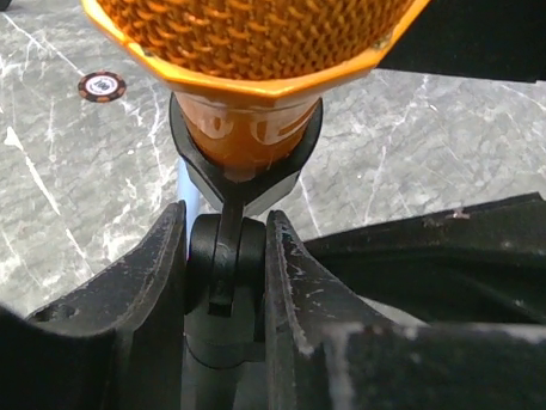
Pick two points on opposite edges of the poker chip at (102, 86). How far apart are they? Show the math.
Real span ≈ 4.0 cm
Edge pixels: (78, 86), (126, 86)
Span in pixels = 126 - 78 = 48 px
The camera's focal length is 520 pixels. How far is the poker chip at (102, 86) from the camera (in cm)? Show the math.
Distance from the camera = focal length · real span / span in pixels = 520 · 4.0 / 48 = 43.3 cm
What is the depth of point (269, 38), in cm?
6.9
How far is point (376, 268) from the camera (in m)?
0.116
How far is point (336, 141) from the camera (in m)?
0.436
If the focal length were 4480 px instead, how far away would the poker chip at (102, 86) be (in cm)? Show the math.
Distance from the camera = focal length · real span / span in pixels = 4480 · 4.0 / 48 = 373.3 cm
